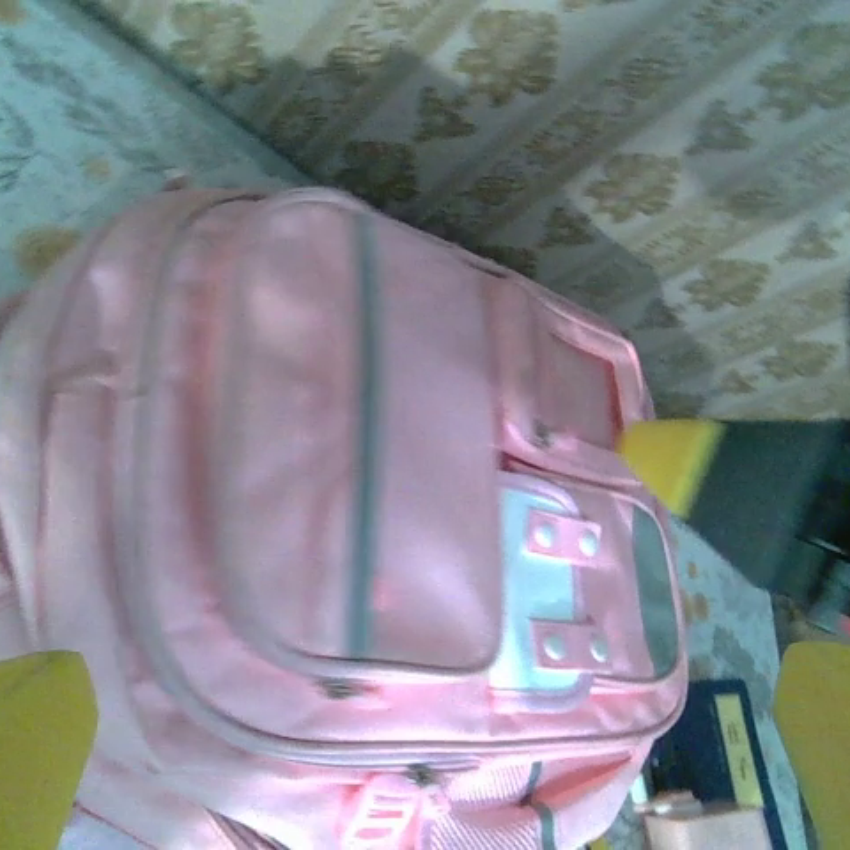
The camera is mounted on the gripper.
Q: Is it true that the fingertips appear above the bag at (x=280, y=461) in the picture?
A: No
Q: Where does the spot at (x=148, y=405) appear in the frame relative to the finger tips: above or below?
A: Above
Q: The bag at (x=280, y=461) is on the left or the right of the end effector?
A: Left
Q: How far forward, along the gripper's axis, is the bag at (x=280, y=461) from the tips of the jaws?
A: ~16.7 cm
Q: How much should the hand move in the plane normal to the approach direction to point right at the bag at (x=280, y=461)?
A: 5.8 cm left; 5.8 cm down
